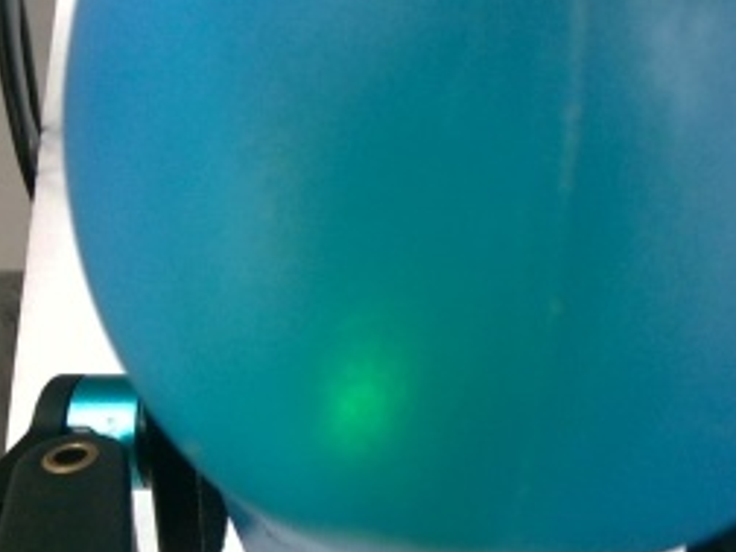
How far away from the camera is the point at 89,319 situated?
0.322 meters

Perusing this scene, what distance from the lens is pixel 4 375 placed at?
0.347m

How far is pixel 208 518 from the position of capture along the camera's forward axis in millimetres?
88

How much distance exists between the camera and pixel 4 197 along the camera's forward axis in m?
1.235

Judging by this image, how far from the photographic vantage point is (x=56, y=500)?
5.8 cm

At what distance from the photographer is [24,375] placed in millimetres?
304

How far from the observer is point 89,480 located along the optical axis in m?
0.061

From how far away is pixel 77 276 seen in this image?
1.107 ft

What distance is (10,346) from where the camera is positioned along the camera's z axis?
0.358 metres

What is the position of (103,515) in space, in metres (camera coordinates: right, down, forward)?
(-0.025, 0.023, 0.057)
